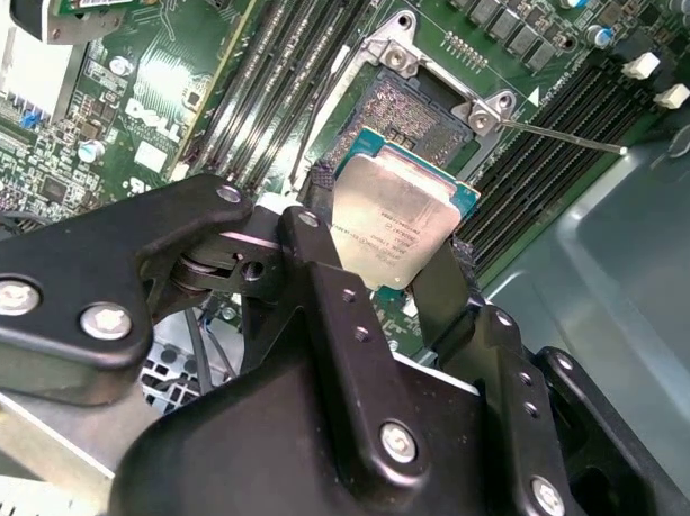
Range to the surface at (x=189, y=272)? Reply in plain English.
The depth is 9.9cm.
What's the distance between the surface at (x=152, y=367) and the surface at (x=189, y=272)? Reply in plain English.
About 22.9cm, straight-line.
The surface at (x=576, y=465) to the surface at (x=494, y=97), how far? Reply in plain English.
The distance is about 15.3cm.
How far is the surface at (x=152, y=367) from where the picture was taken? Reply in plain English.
Looks like 29.6cm.
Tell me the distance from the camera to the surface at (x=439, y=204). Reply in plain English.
Roughly 14.1cm.
